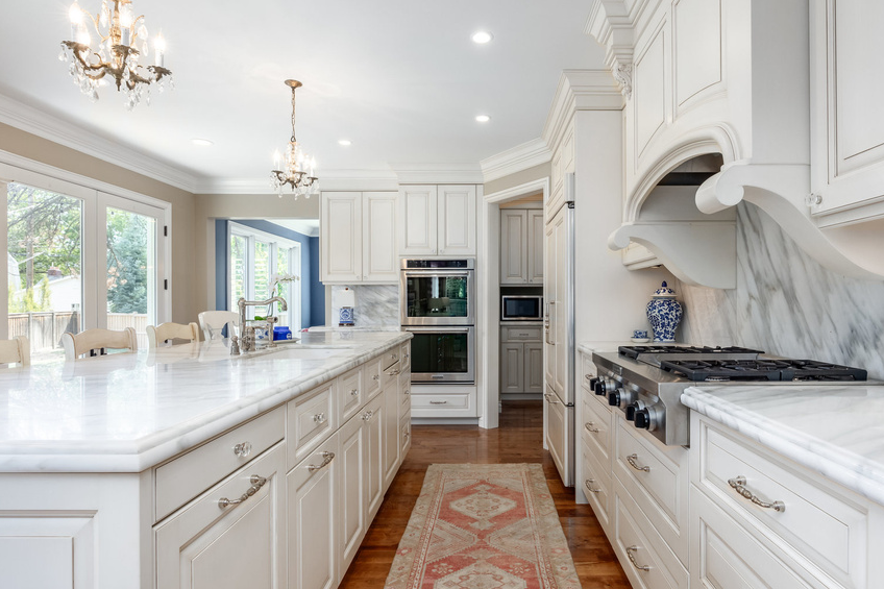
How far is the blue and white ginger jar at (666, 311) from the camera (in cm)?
272.1
